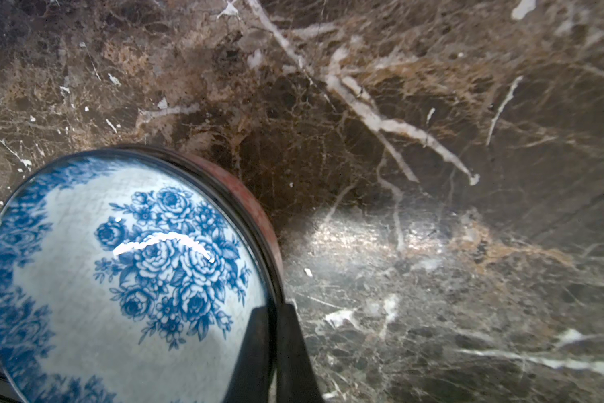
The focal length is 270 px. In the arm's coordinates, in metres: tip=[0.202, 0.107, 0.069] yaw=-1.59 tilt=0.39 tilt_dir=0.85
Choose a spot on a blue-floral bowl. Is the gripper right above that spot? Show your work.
Blue-floral bowl: pixel (130, 264)
Spot straight below the gripper: (304, 238)
Error right in the image ≈ -0.086 m
Error up in the image ≈ -0.010 m
Image right, in the arm's axes = (cos(yaw), sin(yaw)) = (cos(-1.59), sin(-1.59)) = (-0.019, -1.000)
Image up, in the arm's axes = (-sin(yaw), cos(yaw)) = (1.000, -0.019)
Move = error right × image right + error up × image up = -0.086 × (-0.019, -1.000) + (-0.010) × (1.000, -0.019) = (-0.008, 0.086) m
Target = tip + move = (0.202, 0.107) + (-0.008, 0.086) = (0.194, 0.193) m
Distance to move = √((-0.008)² + 0.086²) = 0.086 m
Lined up (within 0.02 m)? 0.086 ≥ 0.02, so no
